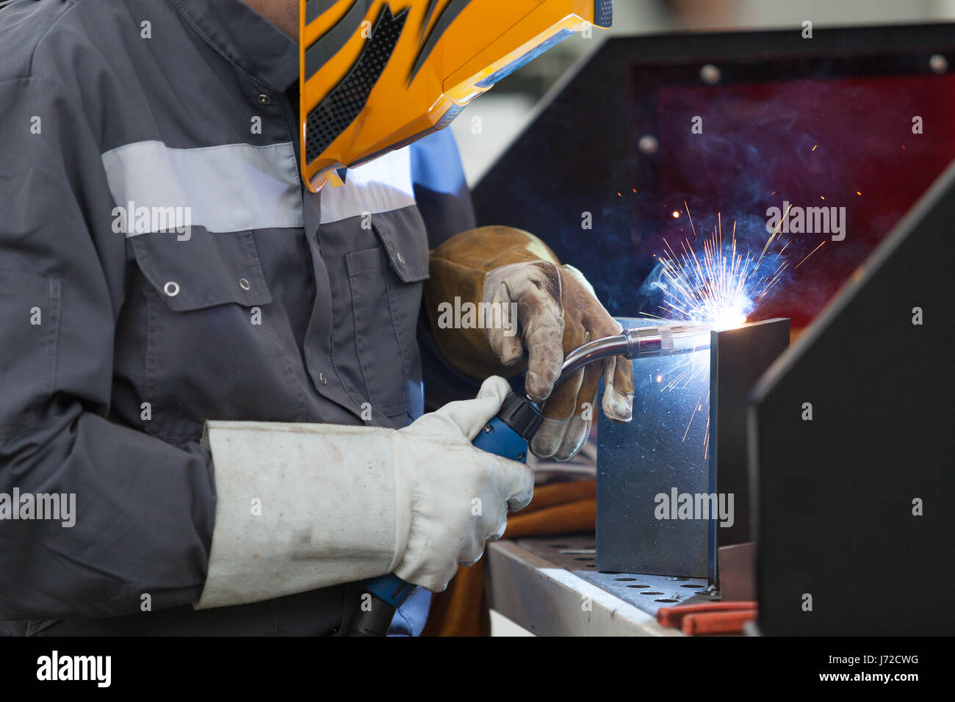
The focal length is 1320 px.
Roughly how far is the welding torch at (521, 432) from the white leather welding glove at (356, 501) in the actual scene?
Roughly 6.8 inches.
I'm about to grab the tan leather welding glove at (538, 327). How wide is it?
Roughly 5.1 inches.
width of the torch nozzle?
Roughly 1.0 inches.
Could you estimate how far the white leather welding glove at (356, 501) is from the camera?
Roughly 37.8 inches.
